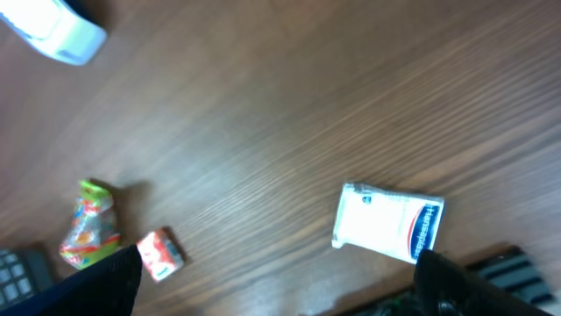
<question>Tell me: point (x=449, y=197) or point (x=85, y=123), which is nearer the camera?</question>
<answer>The closer one is point (x=449, y=197).</answer>
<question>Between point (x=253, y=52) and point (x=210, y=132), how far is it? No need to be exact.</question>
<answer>Best guess: 13 cm.</answer>
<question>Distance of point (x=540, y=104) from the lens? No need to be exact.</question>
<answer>Somewhere near 30 cm.</answer>
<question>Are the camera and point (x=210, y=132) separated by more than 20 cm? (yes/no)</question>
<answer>yes</answer>
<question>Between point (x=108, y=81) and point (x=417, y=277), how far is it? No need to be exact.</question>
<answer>Approximately 56 cm.</answer>
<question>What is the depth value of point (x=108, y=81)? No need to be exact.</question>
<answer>50 cm or so.</answer>
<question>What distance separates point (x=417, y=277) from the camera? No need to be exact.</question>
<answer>Point (x=417, y=277) sits about 9 cm away.</answer>
